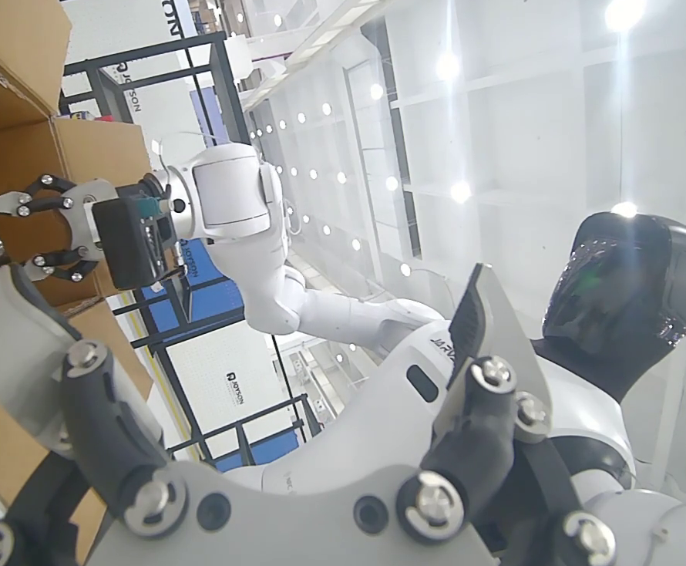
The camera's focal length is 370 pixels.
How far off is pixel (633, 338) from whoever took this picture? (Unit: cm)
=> Roughly 53.0 centimetres from the viewpoint.
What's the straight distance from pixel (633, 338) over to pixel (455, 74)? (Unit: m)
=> 4.129 metres or so.
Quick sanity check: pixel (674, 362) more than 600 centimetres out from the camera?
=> no
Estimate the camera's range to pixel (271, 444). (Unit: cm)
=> The camera is 401.5 centimetres from pixel (271, 444).
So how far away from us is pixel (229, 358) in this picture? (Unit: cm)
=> I'd estimate 348.1 centimetres.
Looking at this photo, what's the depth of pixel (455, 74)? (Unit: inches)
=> About 152.6 inches from the camera.
